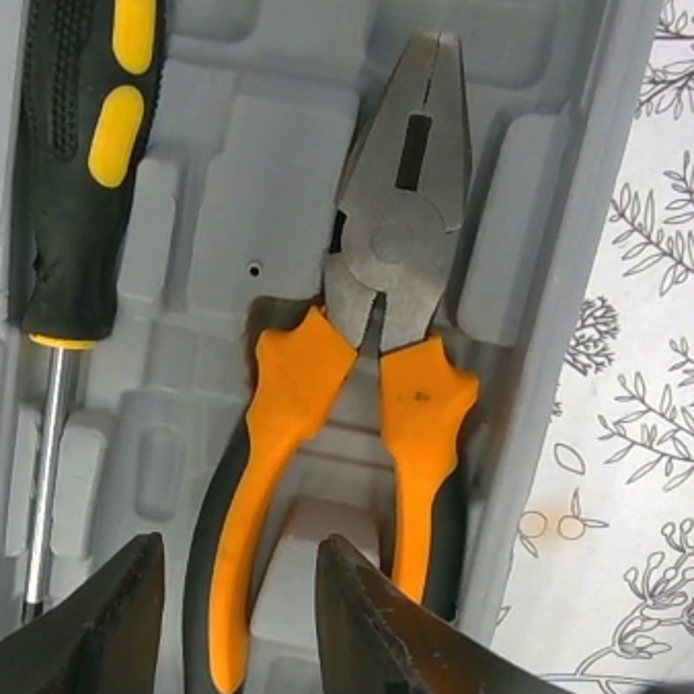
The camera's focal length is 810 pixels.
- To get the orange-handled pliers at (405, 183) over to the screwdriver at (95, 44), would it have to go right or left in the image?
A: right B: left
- B
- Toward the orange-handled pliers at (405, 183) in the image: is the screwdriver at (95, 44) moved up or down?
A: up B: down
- B
